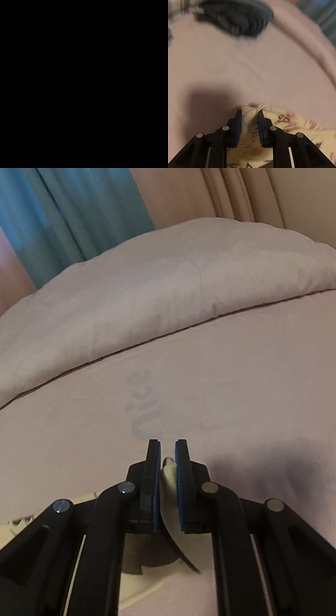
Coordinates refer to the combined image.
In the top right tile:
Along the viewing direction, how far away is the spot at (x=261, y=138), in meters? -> 0.070 m
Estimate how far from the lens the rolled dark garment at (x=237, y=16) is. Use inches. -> 6.4 in
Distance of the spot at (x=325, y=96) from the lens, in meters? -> 0.289 m
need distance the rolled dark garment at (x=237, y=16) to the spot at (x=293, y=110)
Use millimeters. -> 260 mm
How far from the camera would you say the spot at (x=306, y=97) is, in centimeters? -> 22.3 cm
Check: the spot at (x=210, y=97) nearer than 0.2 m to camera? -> yes
